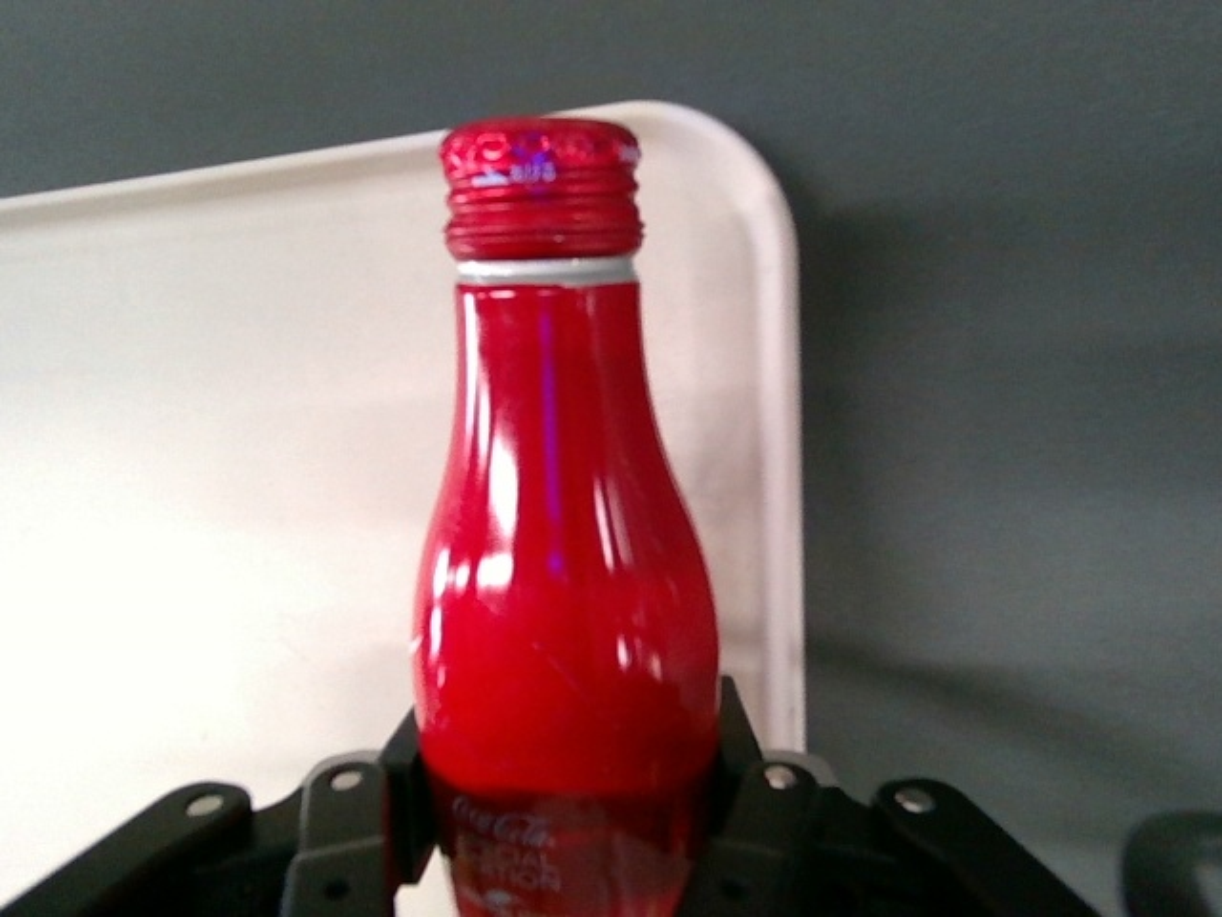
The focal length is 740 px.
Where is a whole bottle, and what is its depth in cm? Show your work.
Location: (566, 629)
Endpoints: (434, 517), (688, 517)
Size in pixels = 688 - 434 = 254 px
Actual size ≈ 3.8 cm
Depth = focal length * actual size / size in pixels = 740 * 3.8 / 254 = 11.1 cm
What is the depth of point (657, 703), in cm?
10.6
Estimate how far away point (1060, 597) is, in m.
0.156
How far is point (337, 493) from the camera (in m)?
0.197
